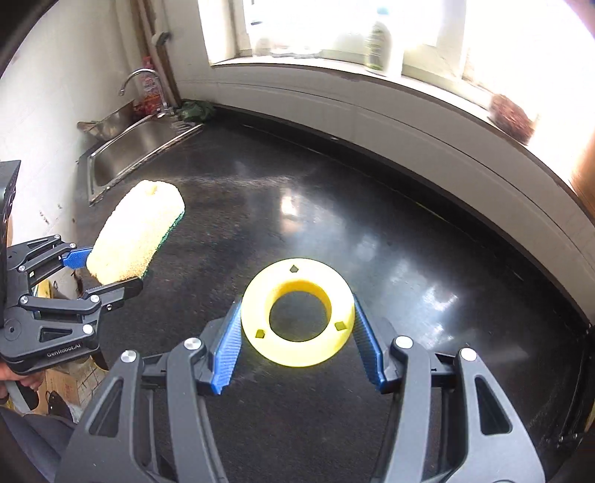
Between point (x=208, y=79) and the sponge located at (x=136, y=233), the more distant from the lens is point (x=208, y=79).
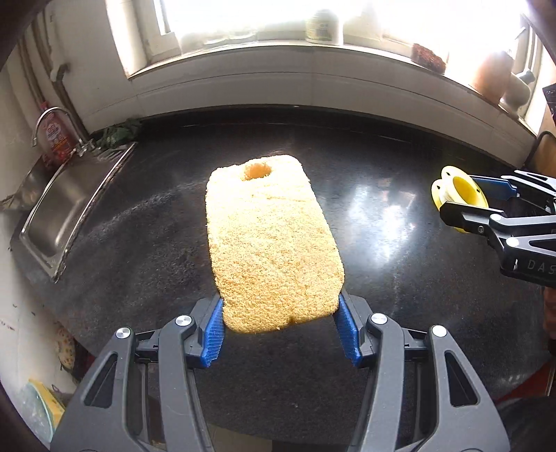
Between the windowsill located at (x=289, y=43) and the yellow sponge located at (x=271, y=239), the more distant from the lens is the windowsill.
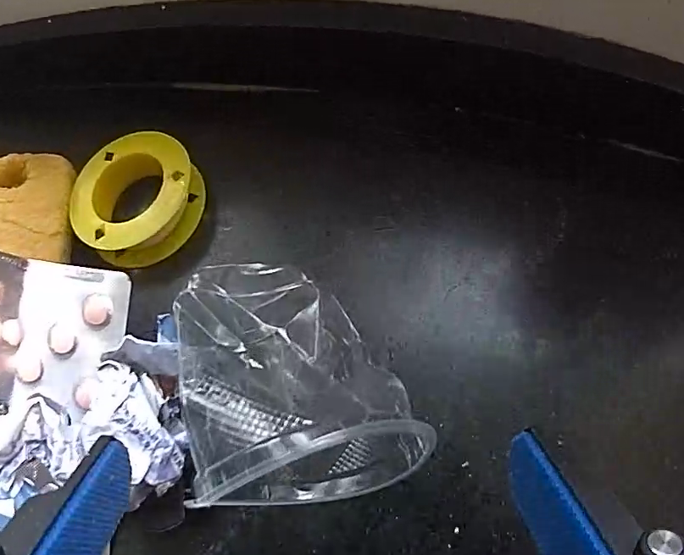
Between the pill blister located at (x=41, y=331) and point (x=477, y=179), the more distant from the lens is point (x=477, y=179).
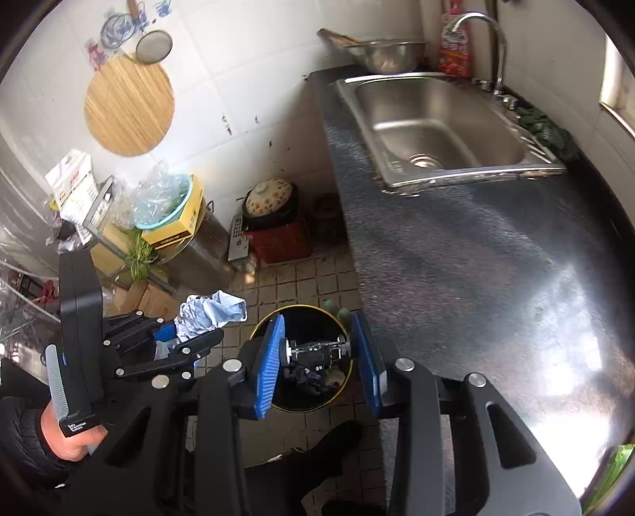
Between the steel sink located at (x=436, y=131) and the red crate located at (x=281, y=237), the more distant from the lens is the red crate.
